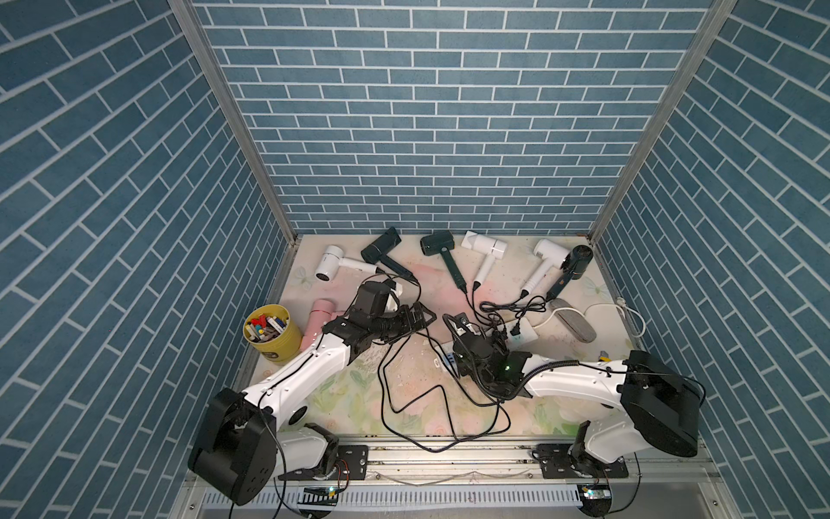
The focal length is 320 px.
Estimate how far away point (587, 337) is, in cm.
93.7
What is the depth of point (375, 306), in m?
0.656
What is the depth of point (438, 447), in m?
0.787
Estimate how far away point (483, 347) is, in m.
0.650
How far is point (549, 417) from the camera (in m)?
0.825
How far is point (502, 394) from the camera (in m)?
0.612
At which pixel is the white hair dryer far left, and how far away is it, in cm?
(330, 260), 109.3 cm
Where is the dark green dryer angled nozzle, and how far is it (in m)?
(377, 251), 1.114 m
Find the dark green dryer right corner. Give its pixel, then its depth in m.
(574, 265), 1.068 m
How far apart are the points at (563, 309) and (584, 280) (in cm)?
19.7
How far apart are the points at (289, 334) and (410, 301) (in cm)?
37.6
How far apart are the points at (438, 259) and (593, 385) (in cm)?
73.3
